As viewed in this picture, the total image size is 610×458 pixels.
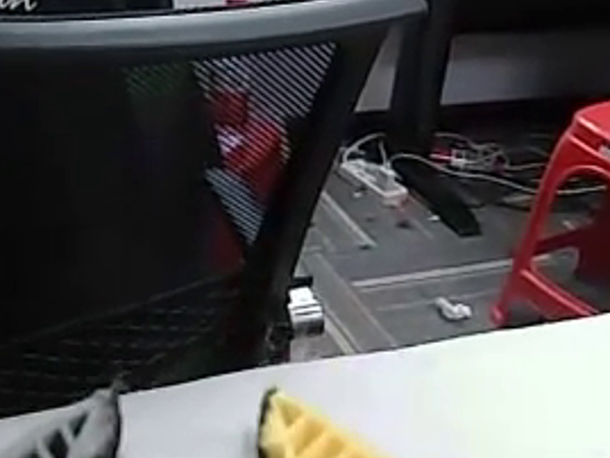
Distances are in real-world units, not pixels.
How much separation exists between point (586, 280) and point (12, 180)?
1278 millimetres

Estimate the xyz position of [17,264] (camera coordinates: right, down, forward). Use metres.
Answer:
(-0.170, 0.021, 0.594)

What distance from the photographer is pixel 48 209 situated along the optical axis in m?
0.574

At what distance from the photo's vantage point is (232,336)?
0.695 m

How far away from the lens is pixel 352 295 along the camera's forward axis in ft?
5.612

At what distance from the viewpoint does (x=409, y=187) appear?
204.1 cm

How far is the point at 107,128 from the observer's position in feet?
1.766

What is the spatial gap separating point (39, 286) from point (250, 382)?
0.154 metres

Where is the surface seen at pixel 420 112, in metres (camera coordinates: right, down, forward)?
(0.240, -0.243, 2.152)

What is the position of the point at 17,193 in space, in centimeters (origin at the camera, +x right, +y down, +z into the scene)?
(-16.0, -1.9, 55.7)

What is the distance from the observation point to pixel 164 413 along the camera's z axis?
0.514 metres

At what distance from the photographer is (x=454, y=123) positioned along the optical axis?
2296mm

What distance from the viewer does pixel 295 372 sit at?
56.9cm

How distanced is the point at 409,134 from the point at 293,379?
1.646 metres

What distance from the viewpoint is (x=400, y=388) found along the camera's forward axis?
0.569m
